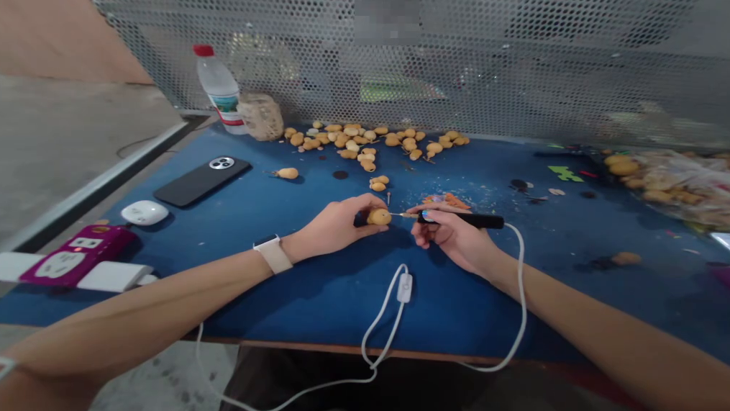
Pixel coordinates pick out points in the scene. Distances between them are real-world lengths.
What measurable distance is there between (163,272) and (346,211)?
266mm

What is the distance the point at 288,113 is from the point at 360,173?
32.1cm

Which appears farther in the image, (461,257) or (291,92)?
(291,92)

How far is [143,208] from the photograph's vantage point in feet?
1.113

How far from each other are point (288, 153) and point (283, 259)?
0.331 m

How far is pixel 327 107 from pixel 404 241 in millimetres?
480

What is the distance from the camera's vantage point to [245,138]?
0.513 meters

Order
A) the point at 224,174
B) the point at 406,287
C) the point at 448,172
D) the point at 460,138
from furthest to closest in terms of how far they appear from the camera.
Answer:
the point at 460,138
the point at 448,172
the point at 224,174
the point at 406,287

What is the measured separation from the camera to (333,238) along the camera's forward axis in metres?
0.300

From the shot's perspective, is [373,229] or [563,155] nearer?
[373,229]

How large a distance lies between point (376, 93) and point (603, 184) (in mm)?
587

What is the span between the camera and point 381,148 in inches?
20.47

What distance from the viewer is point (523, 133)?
592mm

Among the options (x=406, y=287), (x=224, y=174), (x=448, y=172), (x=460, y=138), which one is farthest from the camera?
(x=460, y=138)

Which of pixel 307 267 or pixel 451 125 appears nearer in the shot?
pixel 307 267

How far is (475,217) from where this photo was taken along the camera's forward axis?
0.948 ft

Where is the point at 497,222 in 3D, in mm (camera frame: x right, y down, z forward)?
(164, 27, 290)

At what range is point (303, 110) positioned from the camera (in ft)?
1.826

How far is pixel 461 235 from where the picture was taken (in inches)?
11.18

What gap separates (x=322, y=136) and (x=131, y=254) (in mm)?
434

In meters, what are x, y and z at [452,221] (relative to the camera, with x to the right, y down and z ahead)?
(0.105, 0.025, 0.280)

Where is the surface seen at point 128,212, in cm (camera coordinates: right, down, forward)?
(-36.1, 1.5, 32.8)

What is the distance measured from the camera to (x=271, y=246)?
0.267 metres
